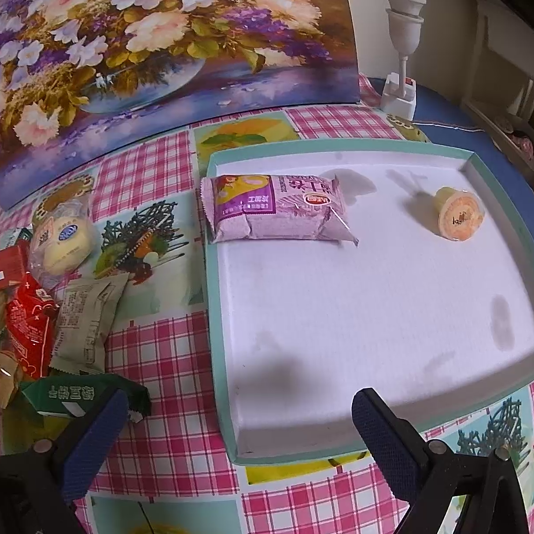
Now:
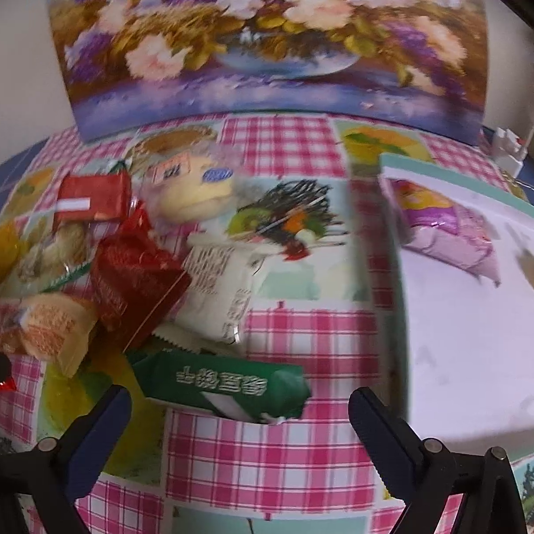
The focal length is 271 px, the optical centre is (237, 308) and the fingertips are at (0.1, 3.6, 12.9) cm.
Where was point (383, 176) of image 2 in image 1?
[207, 178]
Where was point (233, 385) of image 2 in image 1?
[77, 394]
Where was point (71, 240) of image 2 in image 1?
out of view
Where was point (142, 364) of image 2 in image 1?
[30, 389]
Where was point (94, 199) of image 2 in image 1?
[5, 270]
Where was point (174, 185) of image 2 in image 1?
[45, 249]
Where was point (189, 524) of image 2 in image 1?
[103, 511]
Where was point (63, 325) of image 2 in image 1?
out of view
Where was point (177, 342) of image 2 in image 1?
[64, 369]
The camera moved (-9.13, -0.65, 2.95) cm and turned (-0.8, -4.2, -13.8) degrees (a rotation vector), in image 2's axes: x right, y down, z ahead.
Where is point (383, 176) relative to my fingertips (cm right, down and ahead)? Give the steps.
Same point in image 1: (207, 178)
Lens distortion: too large to triangulate
Estimated depth ≈ 15.7 cm
Right of the camera ≈ 10.5 cm
Down from the camera ≈ -9.5 cm
Offset = (right, down, depth) - fingertips = (10.5, -9.5, 15.7) - (0.1, 3.6, 12.9) = (10.4, -13.1, 2.8) cm
If I closed now, would that point be between the fingertips? no
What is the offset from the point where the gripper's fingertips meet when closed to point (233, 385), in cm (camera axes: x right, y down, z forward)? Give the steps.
Same point in image 1: (77, 394)
Lens distortion: too large to triangulate
Estimated depth ≈ 11.1 cm
Right of the camera = (x - centre x) · depth / focal length = (233 - 237) · 11.1 / 271 = -0.2 cm
Down from the camera = (y - centre y) · depth / focal length = (385 - 308) · 11.1 / 271 = 3.2 cm
Offset = (right, down, depth) - fingertips = (-0.2, 3.2, 11.1) - (0.1, 3.6, 12.9) = (-0.3, -0.4, -1.8) cm
If I closed now, would that point be between the fingertips? yes
